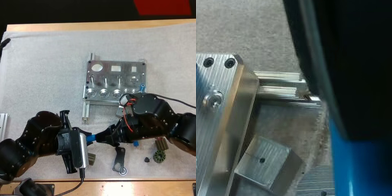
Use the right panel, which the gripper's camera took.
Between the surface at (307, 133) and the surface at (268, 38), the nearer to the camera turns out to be the surface at (307, 133).
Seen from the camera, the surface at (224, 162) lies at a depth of 40.7 cm.
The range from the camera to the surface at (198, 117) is 41.4 cm.
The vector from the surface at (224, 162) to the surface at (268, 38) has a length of 15.4 cm.
